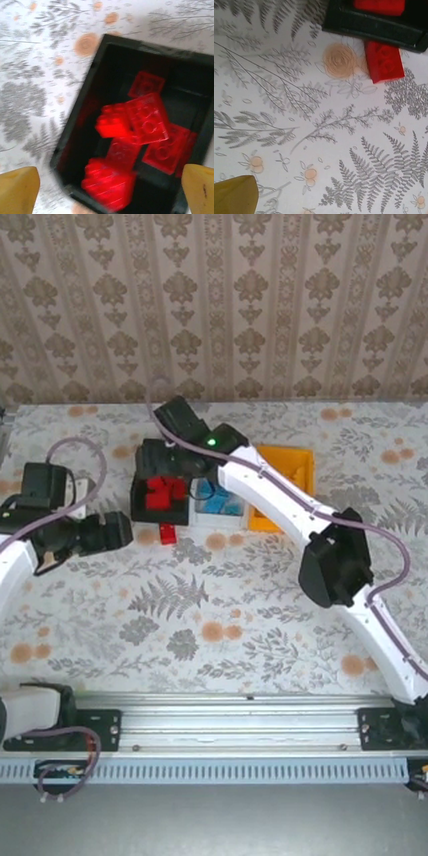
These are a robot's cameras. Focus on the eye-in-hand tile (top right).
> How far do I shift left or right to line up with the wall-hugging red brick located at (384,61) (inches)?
Looks like 1.7 inches to the right.
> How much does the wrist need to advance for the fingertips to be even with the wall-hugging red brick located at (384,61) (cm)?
Approximately 15.9 centimeters.
